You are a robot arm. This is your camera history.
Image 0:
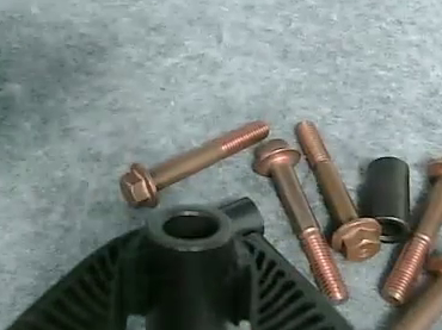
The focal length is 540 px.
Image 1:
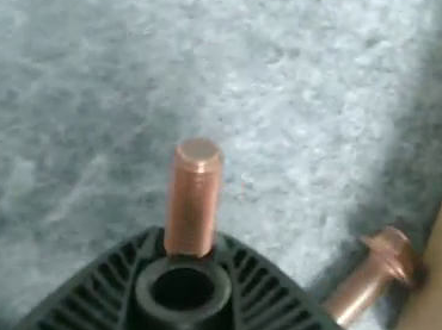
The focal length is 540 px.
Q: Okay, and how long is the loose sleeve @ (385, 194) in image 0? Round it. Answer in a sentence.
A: The estimated length of the loose sleeve @ (385, 194) in image 0 is 4 cm.
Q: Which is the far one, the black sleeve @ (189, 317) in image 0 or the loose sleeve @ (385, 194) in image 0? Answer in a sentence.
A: As for the black sleeve @ (189, 317) in image 0 and the loose sleeve @ (385, 194) in image 0, the farther away is the loose sleeve.
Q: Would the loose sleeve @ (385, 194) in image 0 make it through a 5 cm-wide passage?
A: Yes.
